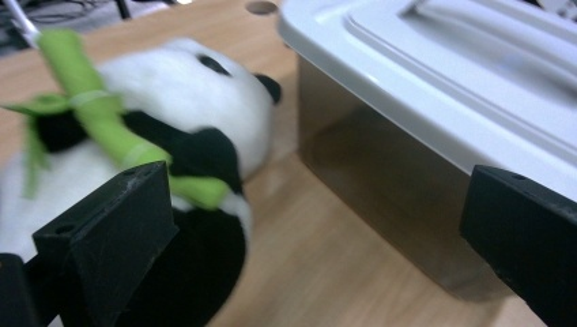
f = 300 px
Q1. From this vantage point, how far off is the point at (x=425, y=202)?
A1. 18.0 cm

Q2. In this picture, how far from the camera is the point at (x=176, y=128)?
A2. 17.2 cm

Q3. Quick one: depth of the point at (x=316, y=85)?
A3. 20.6 cm

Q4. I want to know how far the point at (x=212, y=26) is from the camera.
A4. 41.7 cm

